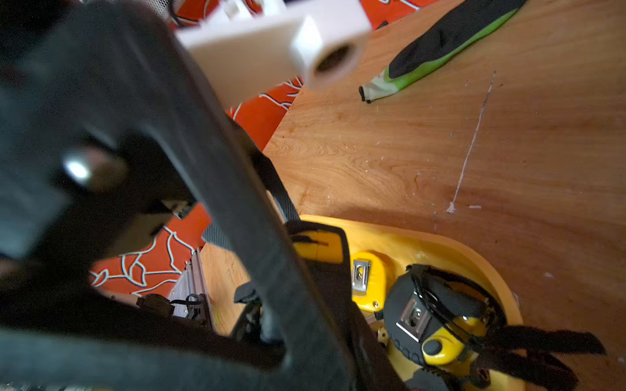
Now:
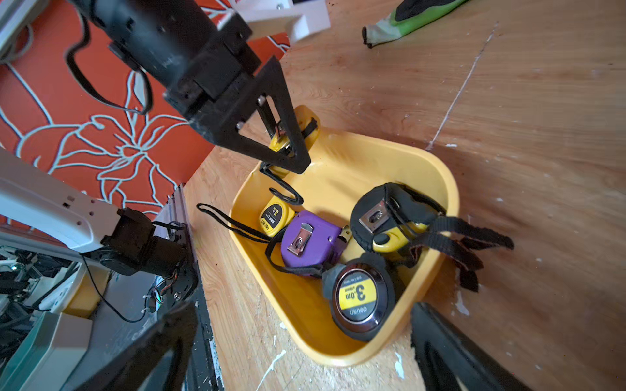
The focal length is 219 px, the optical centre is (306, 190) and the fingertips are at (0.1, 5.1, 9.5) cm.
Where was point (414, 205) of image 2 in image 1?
[453, 295]
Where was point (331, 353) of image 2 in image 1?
out of view
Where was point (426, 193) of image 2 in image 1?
[456, 272]
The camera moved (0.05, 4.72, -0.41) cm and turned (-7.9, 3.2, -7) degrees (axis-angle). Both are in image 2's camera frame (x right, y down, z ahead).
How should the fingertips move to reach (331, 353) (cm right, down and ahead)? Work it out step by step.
Same point in image 1: out of view, so can't triangulate
Depth ≈ 14.2 cm
Right of the camera ≈ 1.6 cm
Down from the camera ≈ 9.8 cm
From the fingertips = (right, down, depth) - fingertips = (1.6, 9.8, 14.2) - (0.1, 5.1, 9.5) = (1.5, 4.7, 4.7) cm
Between the fingers? no
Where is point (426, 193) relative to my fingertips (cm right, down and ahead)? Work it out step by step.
Same point in image 1: (456, 272)
Lens distortion: small, but non-square pixels can throw off triangulation
Depth ≈ 18.9 cm
Right of the camera = (x - centre x) × depth / focal length = (426 - 306) × 18.9 / 219 = 10.4 cm
Down from the camera = (y - centre y) × depth / focal length = (193 - 190) × 18.9 / 219 = 0.3 cm
From the fingertips = (right, down, depth) - fingertips = (10.4, 0.3, 18.9) - (0.1, 5.1, 9.5) = (10.3, -4.8, 9.4) cm
Between the fingers? no
